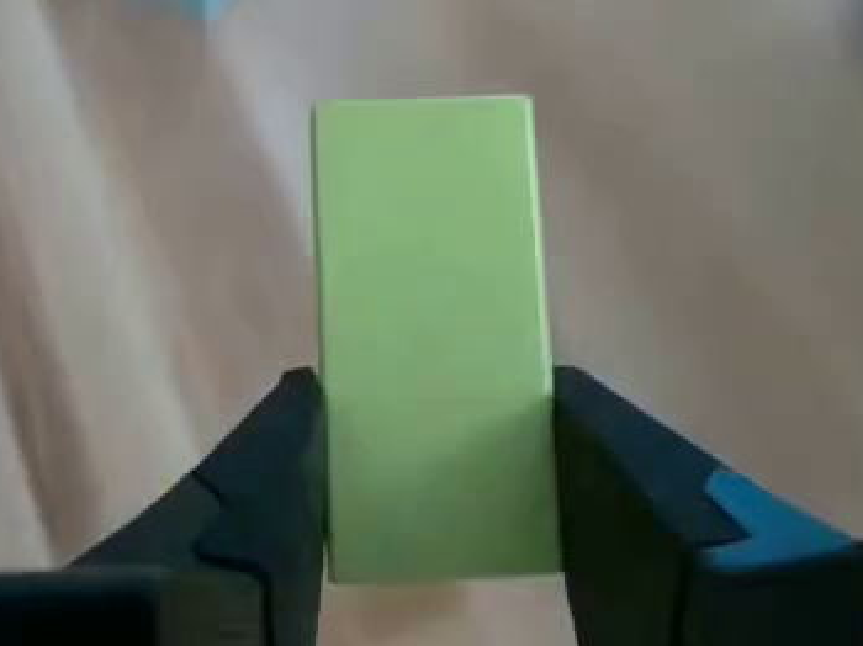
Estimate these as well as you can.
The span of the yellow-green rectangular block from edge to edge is 3 cm.
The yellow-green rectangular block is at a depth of 11 cm.
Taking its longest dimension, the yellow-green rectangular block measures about 6 cm.
